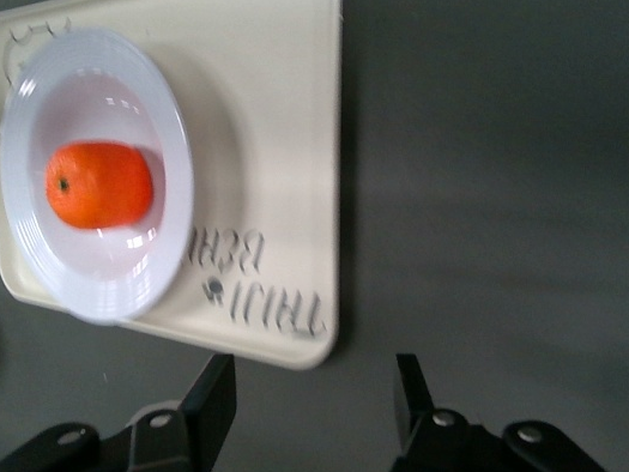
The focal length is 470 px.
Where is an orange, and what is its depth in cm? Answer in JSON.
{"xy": [97, 181], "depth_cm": 32.9}
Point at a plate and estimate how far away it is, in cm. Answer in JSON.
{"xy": [89, 86], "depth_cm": 37.7}
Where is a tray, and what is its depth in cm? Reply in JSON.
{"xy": [241, 31], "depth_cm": 32.0}
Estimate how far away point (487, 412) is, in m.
0.269
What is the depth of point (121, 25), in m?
0.372
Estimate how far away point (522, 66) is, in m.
0.245
